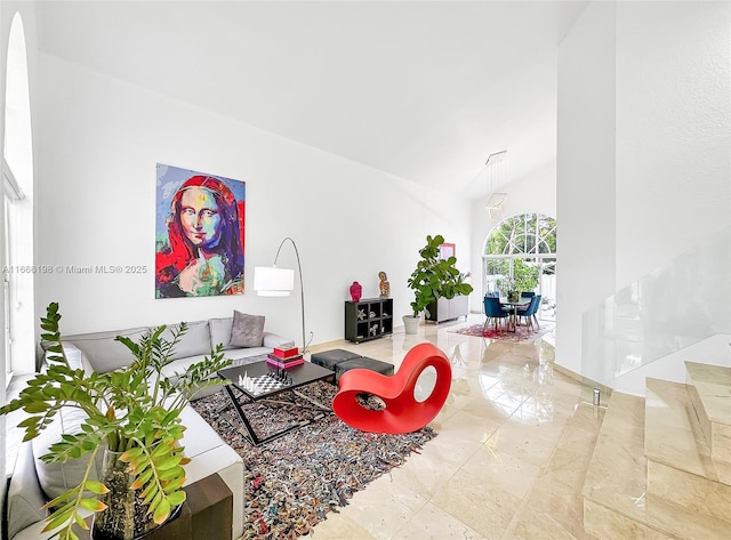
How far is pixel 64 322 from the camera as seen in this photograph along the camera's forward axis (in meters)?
3.31

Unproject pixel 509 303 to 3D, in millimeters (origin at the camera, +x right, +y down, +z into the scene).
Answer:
(3113, 714, 7031)

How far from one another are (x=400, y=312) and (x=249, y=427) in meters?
5.24

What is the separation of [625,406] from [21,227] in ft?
18.0

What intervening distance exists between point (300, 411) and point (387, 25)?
4039 millimetres

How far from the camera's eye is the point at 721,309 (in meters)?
2.54

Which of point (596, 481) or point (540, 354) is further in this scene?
point (540, 354)

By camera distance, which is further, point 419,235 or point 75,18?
point 419,235

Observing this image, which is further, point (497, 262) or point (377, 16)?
point (497, 262)

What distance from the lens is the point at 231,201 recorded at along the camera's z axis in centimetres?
442

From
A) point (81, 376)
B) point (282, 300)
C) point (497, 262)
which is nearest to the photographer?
point (81, 376)

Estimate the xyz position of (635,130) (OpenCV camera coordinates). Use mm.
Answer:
(2810, -1450, 3395)

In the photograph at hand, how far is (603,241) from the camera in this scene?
12.3ft

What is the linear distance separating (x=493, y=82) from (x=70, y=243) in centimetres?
561

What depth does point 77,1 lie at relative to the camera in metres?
2.66

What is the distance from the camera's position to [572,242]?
13.7ft

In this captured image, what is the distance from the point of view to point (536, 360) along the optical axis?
505cm

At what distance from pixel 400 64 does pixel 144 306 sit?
416 centimetres

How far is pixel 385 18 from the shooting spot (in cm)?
332

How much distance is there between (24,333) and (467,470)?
12.4ft

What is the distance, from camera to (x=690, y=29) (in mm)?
3053

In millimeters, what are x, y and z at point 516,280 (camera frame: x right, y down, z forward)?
(4504, 306, 9711)

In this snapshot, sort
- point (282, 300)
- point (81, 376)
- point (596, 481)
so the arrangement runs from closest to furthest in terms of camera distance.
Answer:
point (81, 376) < point (596, 481) < point (282, 300)
